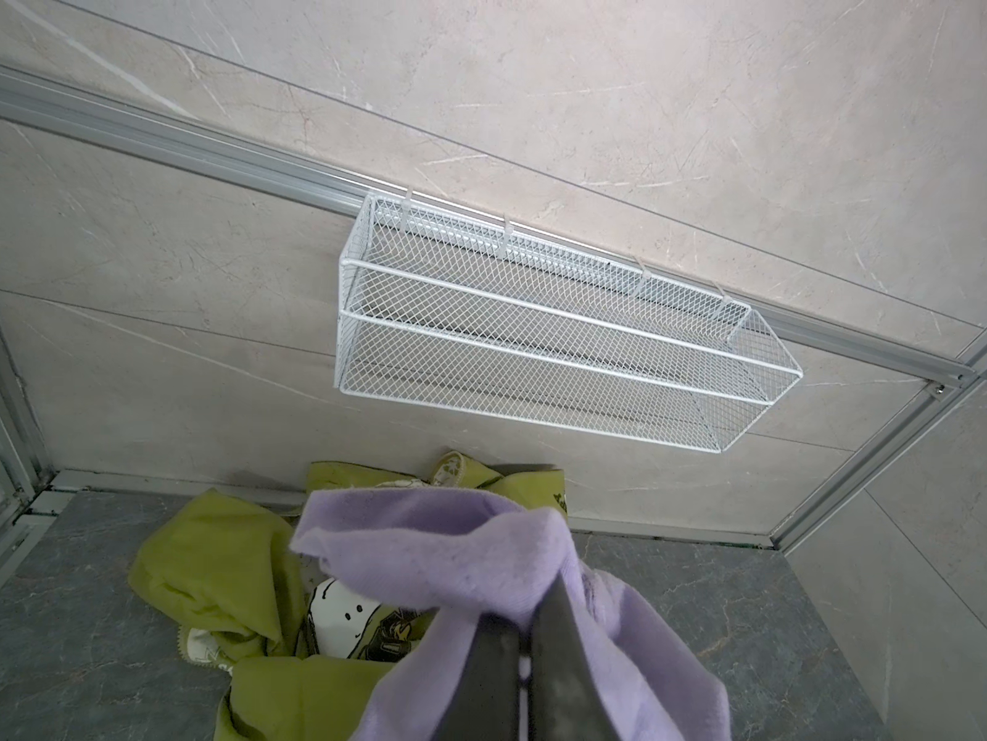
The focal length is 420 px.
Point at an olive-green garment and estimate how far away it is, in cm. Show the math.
Position in the image: (213, 569)
Edge pixels: (156, 531), (303, 618)
Span in the image = √((303 - 156)² + (618 - 531)²) = 171 px
Physical span ≈ 17.4 cm
Distance = focal length · physical span / span in the image = 420 · 17.4 / 171 = 42.7 cm
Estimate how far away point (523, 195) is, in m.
0.407
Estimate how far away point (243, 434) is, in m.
0.531
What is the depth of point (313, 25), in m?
0.315
